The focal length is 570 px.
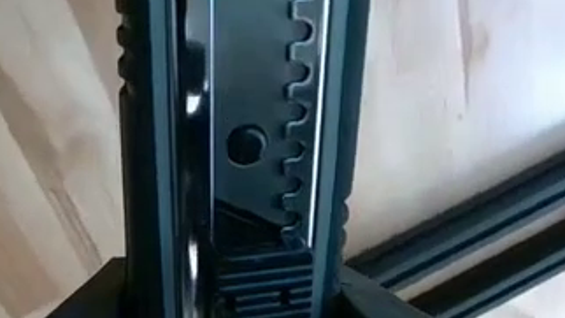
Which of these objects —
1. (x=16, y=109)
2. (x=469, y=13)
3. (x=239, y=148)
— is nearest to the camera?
(x=239, y=148)

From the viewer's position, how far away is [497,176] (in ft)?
1.208

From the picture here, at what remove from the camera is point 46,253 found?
0.250m

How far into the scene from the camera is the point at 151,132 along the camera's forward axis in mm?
73

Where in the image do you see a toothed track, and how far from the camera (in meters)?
(237, 136), 0.076 meters

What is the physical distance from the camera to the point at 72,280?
0.858 ft

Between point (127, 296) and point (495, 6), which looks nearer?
point (127, 296)

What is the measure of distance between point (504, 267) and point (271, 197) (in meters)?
0.347

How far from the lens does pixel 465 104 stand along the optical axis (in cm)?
33.2

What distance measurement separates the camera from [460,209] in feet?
1.189

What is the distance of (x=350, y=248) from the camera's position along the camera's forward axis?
337 millimetres

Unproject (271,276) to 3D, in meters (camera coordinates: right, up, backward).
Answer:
(-0.002, -0.016, -0.079)

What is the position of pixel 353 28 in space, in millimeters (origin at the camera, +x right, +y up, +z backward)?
(9, 17, -78)

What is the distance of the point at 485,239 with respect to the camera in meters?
0.362

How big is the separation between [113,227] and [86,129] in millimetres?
52

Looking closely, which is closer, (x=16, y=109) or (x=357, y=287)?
(x=357, y=287)
